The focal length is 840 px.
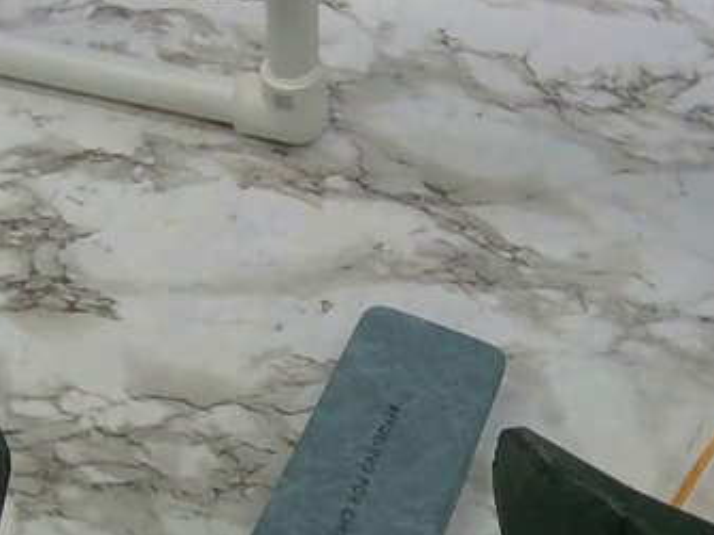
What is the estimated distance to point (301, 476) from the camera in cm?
32.7

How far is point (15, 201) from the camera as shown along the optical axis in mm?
453

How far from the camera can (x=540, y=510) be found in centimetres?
12.2

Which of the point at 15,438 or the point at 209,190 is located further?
the point at 209,190

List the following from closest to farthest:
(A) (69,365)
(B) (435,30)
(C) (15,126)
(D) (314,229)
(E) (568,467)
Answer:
(E) (568,467)
(A) (69,365)
(D) (314,229)
(C) (15,126)
(B) (435,30)

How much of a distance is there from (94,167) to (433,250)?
19.5 cm

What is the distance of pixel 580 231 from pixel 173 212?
0.212 meters

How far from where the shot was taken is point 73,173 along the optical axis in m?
0.464

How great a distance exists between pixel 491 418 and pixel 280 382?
0.321 feet

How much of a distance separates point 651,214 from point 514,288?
8.6cm

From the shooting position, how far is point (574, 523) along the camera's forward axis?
0.108 meters

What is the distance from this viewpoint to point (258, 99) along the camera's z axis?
17.69 inches

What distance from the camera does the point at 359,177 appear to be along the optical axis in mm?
461

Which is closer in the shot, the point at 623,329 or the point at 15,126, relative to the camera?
the point at 623,329

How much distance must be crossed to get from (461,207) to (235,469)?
0.182 meters

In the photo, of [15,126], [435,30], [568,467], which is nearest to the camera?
[568,467]

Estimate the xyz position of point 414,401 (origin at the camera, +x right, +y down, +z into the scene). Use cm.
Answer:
(2.3, 5.6, 34.6)

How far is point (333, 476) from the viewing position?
32.7cm

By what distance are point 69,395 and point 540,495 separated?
311 mm

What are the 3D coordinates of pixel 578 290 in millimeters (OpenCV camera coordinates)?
(107, 12, 419)

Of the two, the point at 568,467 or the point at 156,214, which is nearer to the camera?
the point at 568,467

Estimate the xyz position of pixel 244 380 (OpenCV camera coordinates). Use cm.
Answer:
(-5.4, 5.4, 39.0)

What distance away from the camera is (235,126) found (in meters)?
0.471
